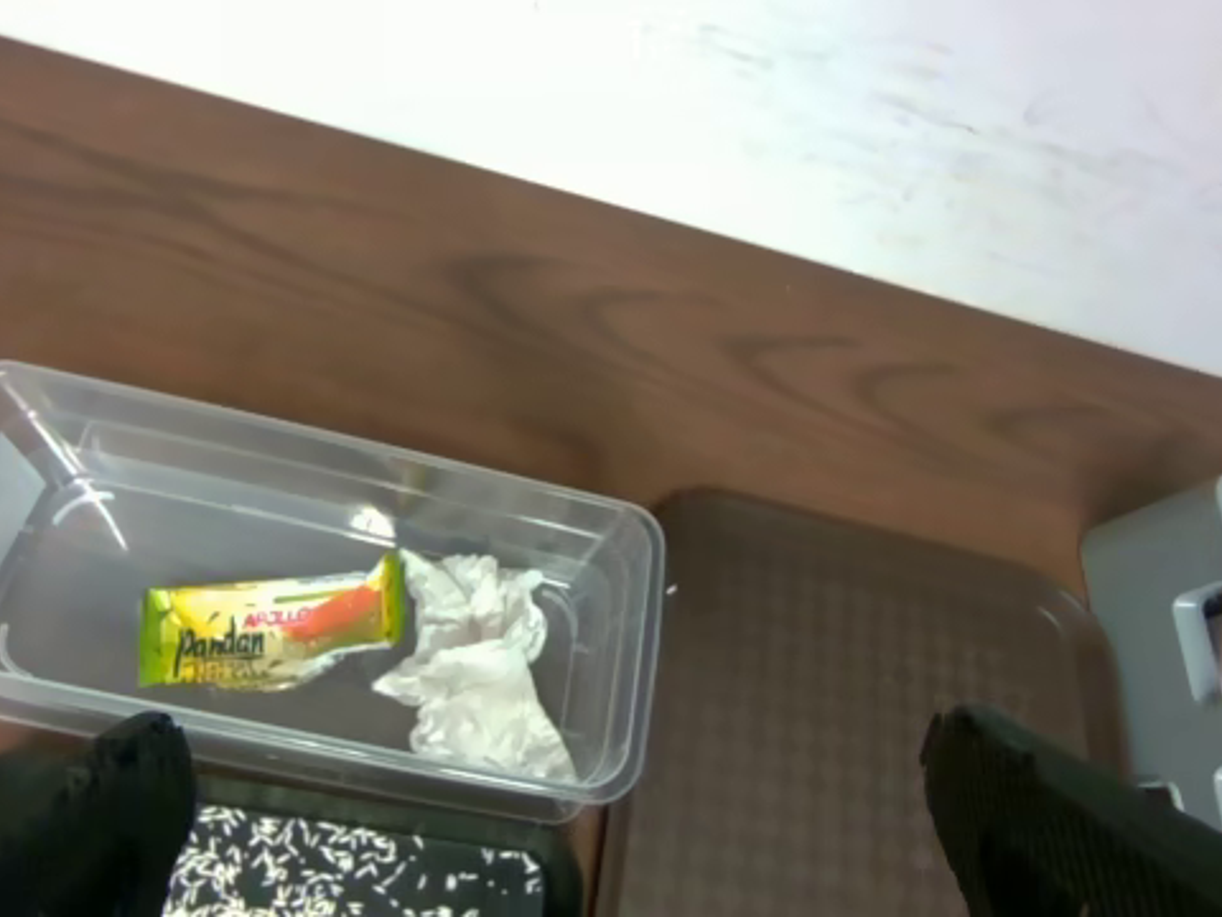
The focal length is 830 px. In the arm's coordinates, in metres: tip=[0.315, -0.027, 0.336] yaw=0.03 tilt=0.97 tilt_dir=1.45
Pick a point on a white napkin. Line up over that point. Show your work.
White napkin: pixel (464, 683)
Spot straight below the gripper: (391, 868)
Error right in the image ≈ 0.025 m
Error up in the image ≈ 0.079 m
Image right, in the arm's axes = (cos(yaw), sin(yaw)) = (cos(0.03), sin(0.03)) = (1.000, 0.030)
Image up, in the arm's axes = (-sin(yaw), cos(yaw)) = (-0.030, 1.000)
Move = error right × image right + error up × image up = 0.025 × (1.000, 0.030) + 0.079 × (-0.030, 1.000) = (0.023, 0.080) m
Goal = tip + move = (0.315, -0.027) + (0.023, 0.080) = (0.338, 0.053) m
Distance to move = √(0.023² + 0.080²) = 0.083 m
Already lined up (within 0.02 m)? 0.083 ≥ 0.02, so no
